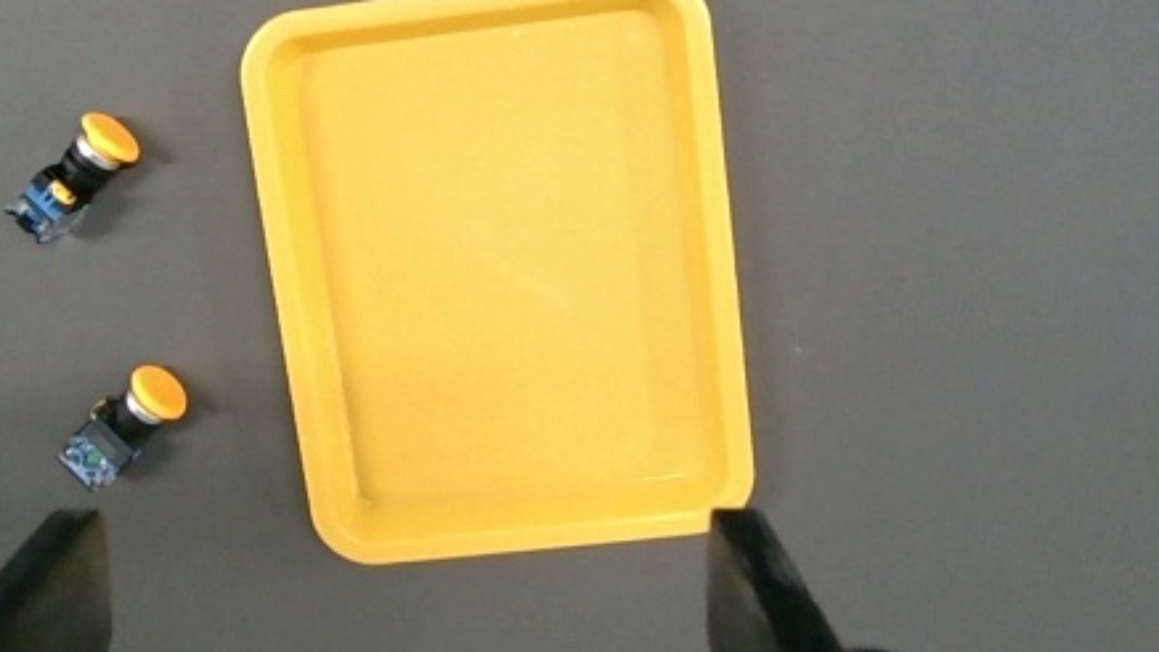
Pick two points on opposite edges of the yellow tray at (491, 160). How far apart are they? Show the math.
Physical size ≈ 26.5 cm
Edge pixels: (277, 297), (730, 240)
Apparent size = √((730 - 277)² + (297 - 240)²) = 457 px
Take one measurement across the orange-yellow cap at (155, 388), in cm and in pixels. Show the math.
Physical size ≈ 3.9 cm
Edge pixels: (136, 369), (181, 414)
Apparent size = √((181 - 136)² + (414 - 369)²) = 64 px
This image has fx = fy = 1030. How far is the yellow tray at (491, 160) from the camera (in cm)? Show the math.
Depth = focal length × physical size / apparent size = 1030 × 26.5 / 457 = 59.7 cm
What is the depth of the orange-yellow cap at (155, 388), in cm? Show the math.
Depth = focal length × physical size / apparent size = 1030 × 3.9 / 64 = 62.8 cm
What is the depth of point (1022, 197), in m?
0.60
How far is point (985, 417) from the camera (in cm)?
61.6
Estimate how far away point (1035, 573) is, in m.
0.63
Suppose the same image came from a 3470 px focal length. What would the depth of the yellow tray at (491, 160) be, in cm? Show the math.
Depth = focal length × physical size / apparent size = 3470 × 26.5 / 457 = 201.2 cm
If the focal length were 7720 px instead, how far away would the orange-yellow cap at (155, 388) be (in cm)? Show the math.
Depth = focal length × physical size / apparent size = 7720 × 3.9 / 64 = 470.4 cm
